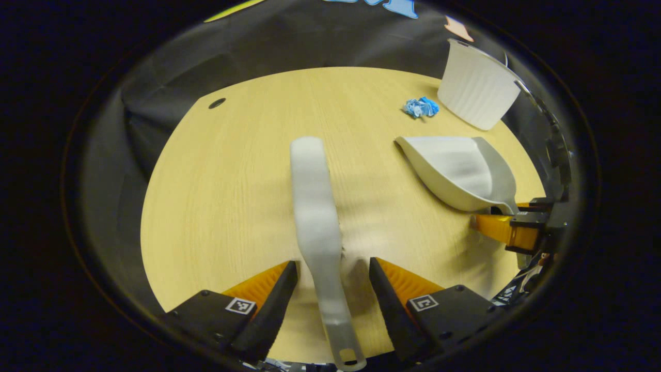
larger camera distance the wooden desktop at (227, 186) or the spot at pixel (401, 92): spot at pixel (401, 92)
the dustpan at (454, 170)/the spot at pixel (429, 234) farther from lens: dustpan at (454, 170)
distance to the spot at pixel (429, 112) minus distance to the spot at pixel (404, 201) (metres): 0.057
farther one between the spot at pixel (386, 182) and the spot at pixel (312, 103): spot at pixel (312, 103)
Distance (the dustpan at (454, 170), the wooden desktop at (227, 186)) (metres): 0.312
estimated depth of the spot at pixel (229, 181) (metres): 0.192
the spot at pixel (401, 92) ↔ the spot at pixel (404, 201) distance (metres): 0.313
